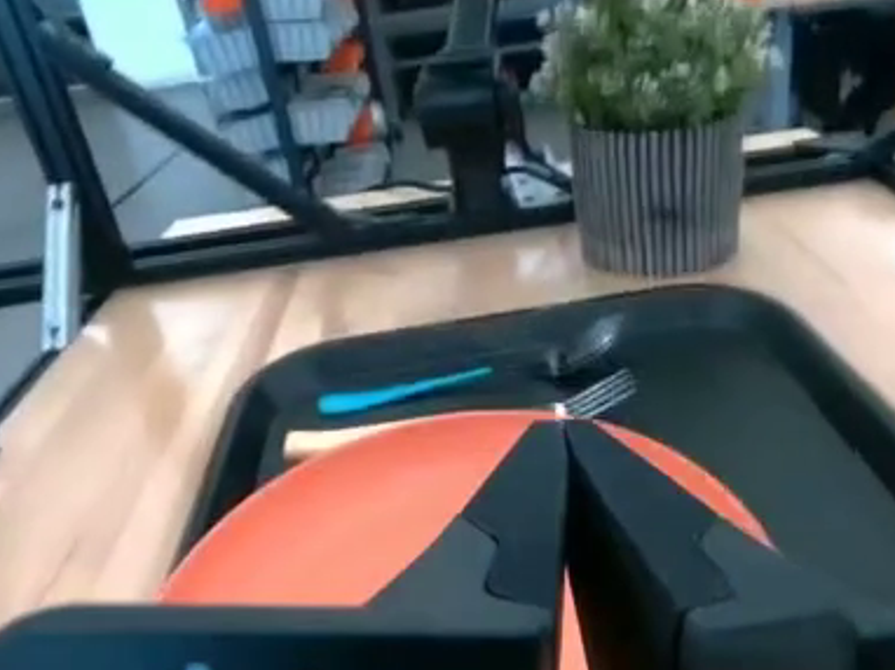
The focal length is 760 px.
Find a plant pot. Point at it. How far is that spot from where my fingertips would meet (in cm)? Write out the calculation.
Where the fingertips would meet: at (558, 448), depth ≈ 10.9 cm
Plant pot: at (659, 179), depth ≈ 52.5 cm
Ahead = object depth - fingertip depth = 52.5 - 10.9 = 41.6 cm
Right of the fingertips ≈ 11.1 cm
Down from the fingertips ≈ -11.6 cm
Distance = sqrt(ahead^2 + right^2 + down^2) = sqrt(41.6^2 + 11.1^2 + (-11.6)^2) = 44.6 cm
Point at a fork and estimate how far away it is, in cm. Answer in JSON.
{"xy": [598, 399], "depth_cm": 43.5}
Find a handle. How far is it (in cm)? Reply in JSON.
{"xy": [343, 401], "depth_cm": 46.8}
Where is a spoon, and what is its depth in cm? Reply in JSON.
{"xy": [570, 361], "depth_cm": 46.8}
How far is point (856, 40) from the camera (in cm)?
278.2
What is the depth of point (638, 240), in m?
0.56
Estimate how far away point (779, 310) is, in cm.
46.2
